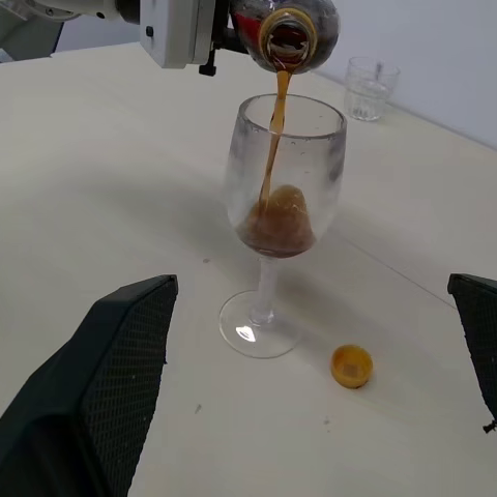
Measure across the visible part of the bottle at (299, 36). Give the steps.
Real size ~ 5.5 cm
Edge pixels: (238, 36), (338, 36)
Apparent size = 338 - 238 = 100 px
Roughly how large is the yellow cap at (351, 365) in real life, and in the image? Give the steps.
Real size ~ 3.0 cm
Edge pixels: (351, 345), (351, 387)
Apparent size = 387 - 345 = 42 px
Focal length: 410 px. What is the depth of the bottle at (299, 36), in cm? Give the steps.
Distance from the camera = focal length * real size / apparent size = 410 * 5.5 / 100 = 22.6 cm
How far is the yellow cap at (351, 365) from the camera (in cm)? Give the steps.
Distance from the camera = focal length * real size / apparent size = 410 * 3.0 / 42 = 29.3 cm
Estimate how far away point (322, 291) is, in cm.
36.7
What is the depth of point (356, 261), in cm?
40.4
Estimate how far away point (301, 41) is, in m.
0.21
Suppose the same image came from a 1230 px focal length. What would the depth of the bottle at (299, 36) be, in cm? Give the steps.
Distance from the camera = focal length * real size / apparent size = 1230 * 5.5 / 100 = 67.7 cm
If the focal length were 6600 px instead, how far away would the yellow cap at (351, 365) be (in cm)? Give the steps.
Distance from the camera = focal length * real size / apparent size = 6600 * 3.0 / 42 = 471.4 cm
